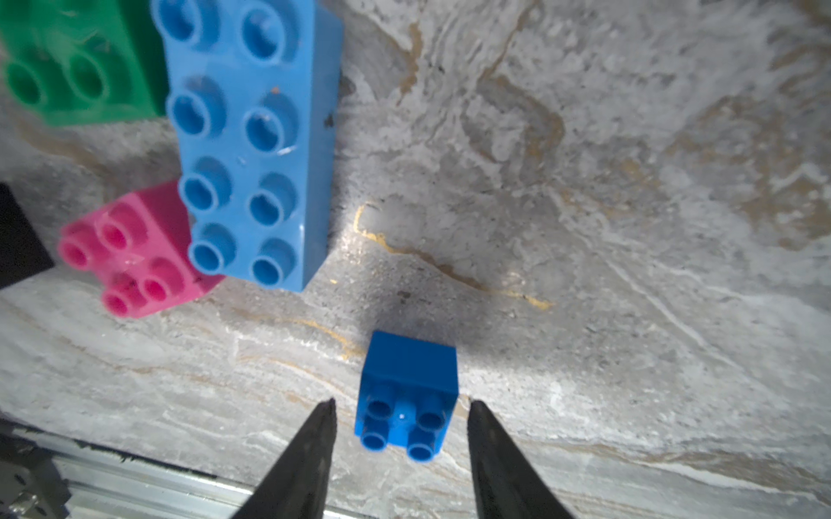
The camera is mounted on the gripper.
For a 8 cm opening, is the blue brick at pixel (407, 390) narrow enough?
yes

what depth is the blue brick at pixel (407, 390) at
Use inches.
3.7 in

